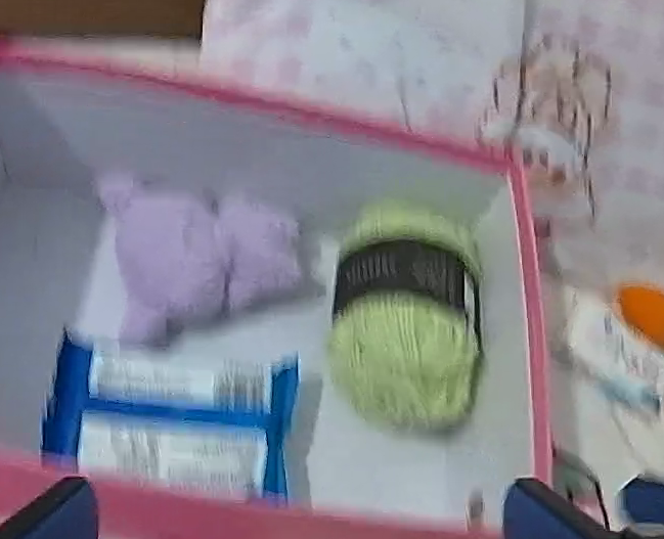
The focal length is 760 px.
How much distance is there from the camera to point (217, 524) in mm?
295

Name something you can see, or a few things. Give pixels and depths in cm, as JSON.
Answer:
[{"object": "pink box", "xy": [183, 509], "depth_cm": 28.3}, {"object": "small white packet", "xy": [618, 356], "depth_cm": 46.7}, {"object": "purple plush toy", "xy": [198, 269], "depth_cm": 40.1}, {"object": "orange sponge", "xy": [651, 312], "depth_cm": 48.8}, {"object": "green yarn ball", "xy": [408, 315], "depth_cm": 37.6}, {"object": "blue wipes packet", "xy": [173, 422], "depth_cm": 36.9}]

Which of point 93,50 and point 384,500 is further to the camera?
point 93,50

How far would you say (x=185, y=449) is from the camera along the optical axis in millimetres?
363

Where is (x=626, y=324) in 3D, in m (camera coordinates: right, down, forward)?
(0.198, 0.035, 0.488)

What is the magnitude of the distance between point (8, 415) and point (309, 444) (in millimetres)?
159

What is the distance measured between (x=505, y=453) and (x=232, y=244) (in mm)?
184

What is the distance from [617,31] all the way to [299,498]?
33.4 centimetres

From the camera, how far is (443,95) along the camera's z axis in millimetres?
432

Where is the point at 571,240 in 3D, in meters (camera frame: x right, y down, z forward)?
(0.158, -0.020, 0.488)

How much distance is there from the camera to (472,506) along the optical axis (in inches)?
14.97

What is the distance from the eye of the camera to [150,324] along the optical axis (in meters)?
0.40

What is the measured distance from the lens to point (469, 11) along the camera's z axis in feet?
1.36

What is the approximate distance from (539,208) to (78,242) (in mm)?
281

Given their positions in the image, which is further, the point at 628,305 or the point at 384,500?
the point at 628,305

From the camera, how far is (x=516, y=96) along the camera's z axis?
1.416ft

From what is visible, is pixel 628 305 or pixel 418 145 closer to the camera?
pixel 418 145

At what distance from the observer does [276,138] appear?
0.40 metres
